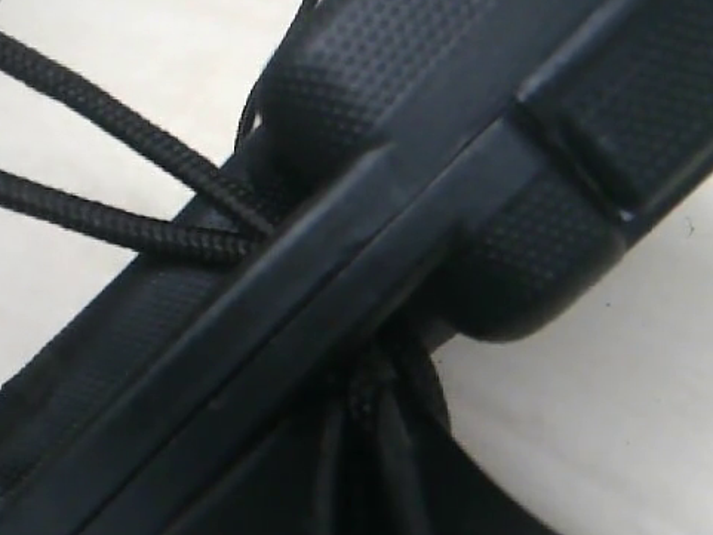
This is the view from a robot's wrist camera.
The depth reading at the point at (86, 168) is 0.453 m.
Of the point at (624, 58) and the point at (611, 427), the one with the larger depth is the point at (611, 427).
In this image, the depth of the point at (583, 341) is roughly 0.262 m.
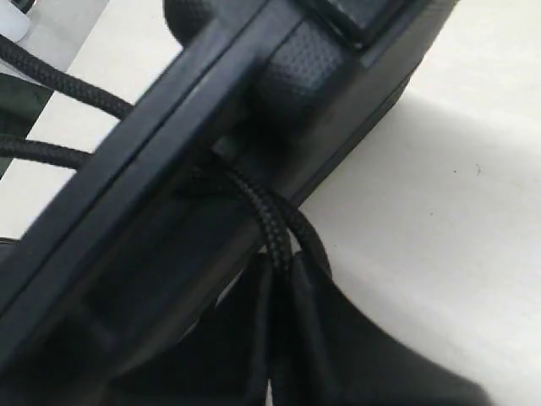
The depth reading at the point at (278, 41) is 0.092 m.
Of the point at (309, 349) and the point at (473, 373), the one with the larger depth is the point at (473, 373).
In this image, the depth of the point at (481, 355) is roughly 0.218 m.
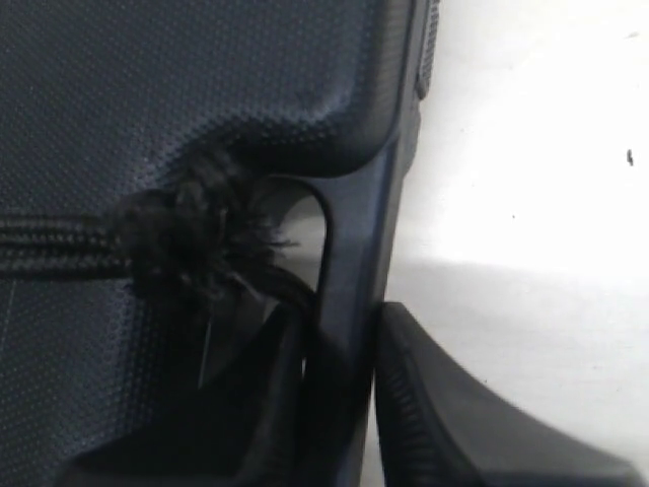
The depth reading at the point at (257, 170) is 0.111 m.
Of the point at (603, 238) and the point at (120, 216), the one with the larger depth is the point at (603, 238).
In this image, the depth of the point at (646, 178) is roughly 0.148 m.
